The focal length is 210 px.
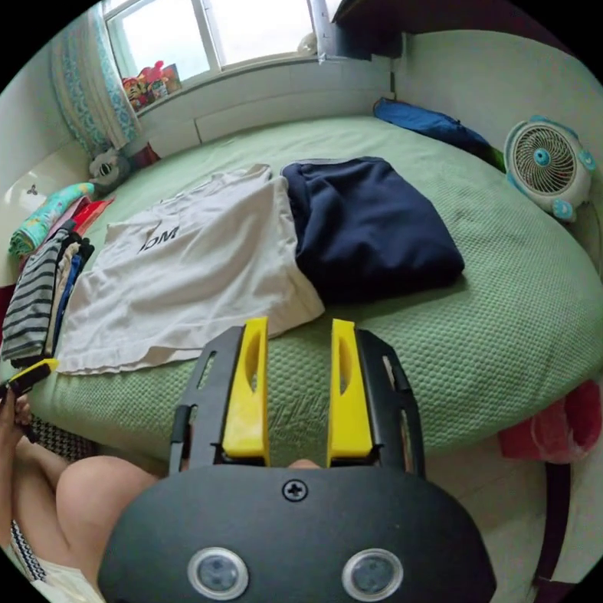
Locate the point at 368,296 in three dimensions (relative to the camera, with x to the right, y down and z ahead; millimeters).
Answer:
(73, -7, 228)

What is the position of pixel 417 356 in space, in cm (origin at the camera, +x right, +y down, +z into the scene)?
(11.5, 5.2, 18.7)

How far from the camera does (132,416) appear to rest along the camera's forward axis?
19.6 centimetres

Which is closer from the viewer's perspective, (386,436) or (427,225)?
(386,436)

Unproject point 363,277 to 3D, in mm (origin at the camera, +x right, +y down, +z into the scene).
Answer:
(63, -25, 213)

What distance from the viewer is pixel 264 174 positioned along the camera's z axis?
460 mm

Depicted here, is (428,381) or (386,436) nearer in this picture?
(386,436)

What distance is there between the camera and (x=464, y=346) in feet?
0.59

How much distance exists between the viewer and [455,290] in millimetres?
220

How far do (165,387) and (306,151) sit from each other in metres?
0.70

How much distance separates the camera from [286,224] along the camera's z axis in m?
0.23

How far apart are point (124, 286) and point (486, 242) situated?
63.4 cm

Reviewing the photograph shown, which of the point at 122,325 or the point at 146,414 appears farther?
the point at 122,325

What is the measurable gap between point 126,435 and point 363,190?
0.49 m

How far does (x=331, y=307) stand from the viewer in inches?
8.99

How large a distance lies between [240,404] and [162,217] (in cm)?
57.3

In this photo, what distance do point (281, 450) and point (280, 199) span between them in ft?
0.89

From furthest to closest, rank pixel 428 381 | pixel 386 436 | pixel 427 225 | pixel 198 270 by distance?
pixel 198 270 > pixel 427 225 > pixel 428 381 > pixel 386 436

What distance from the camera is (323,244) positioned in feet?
0.67

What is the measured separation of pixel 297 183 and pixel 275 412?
0.28 meters

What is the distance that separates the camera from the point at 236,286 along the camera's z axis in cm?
25.2

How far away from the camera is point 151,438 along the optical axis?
0.627 ft

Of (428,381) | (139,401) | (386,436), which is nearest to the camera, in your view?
(386,436)
